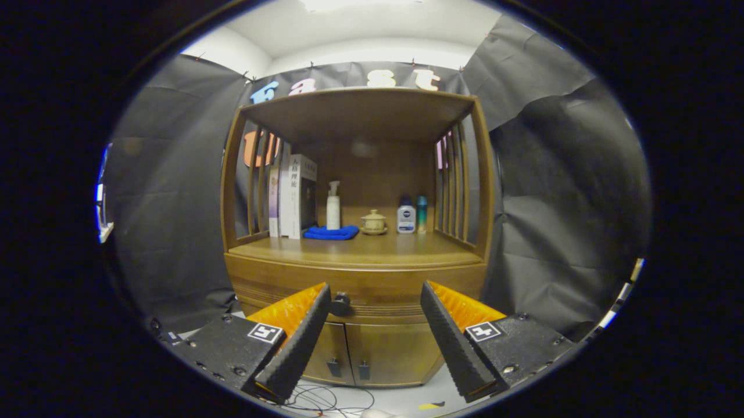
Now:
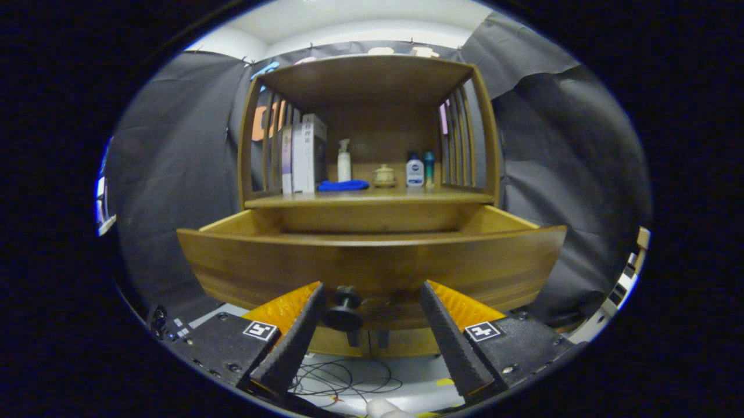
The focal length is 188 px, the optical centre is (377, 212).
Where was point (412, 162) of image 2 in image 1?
[403, 208]
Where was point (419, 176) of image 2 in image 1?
[411, 223]
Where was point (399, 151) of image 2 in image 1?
[391, 193]
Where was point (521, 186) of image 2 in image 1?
[518, 223]
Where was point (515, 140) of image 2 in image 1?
[515, 173]
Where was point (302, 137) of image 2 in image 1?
[289, 180]
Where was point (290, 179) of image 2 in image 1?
[276, 223]
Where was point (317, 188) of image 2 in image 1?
[302, 236]
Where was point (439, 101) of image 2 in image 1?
[435, 138]
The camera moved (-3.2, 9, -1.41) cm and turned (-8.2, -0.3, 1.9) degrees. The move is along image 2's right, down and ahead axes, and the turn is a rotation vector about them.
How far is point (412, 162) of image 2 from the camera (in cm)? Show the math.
Match in image 1: (403, 208)
Lens distortion: too large to triangulate
Depth by eye: about 62.0 cm
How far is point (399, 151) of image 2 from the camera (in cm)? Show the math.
Match in image 1: (391, 193)
Lens distortion: too large to triangulate
Depth by eye: about 64.6 cm
